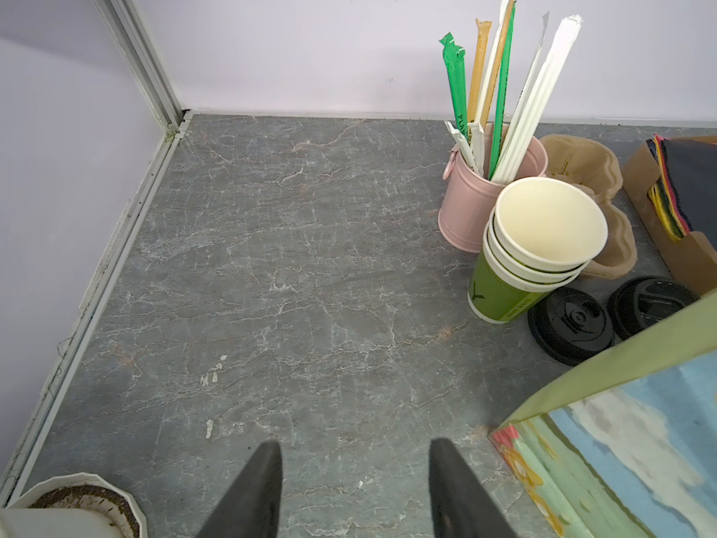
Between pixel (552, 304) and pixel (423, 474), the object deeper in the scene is pixel (552, 304).
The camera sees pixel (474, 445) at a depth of 13.0 inches.
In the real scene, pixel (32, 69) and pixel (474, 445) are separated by 24.6 inches, point to point.
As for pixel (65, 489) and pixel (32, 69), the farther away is pixel (32, 69).
